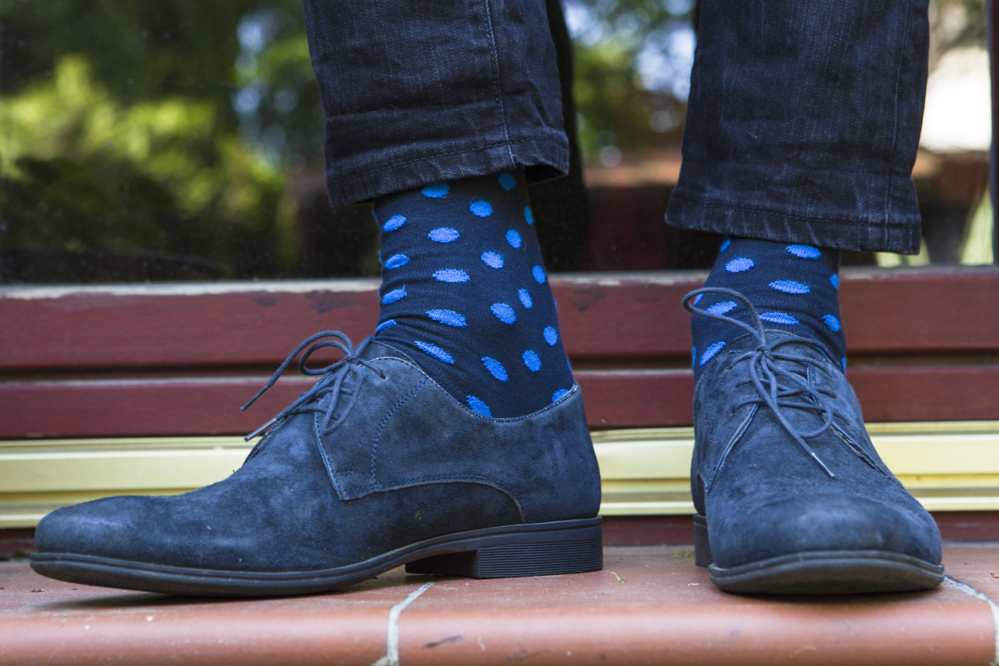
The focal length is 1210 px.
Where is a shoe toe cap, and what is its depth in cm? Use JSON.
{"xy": [822, 529], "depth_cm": 51.1}
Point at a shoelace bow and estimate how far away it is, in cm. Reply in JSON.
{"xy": [775, 372], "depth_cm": 60.6}
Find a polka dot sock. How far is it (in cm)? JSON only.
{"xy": [473, 293], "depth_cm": 63.3}
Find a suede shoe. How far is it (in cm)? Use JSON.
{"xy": [355, 495], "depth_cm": 59.0}
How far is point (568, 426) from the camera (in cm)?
65.6
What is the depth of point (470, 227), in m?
0.636
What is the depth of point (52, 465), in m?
0.850
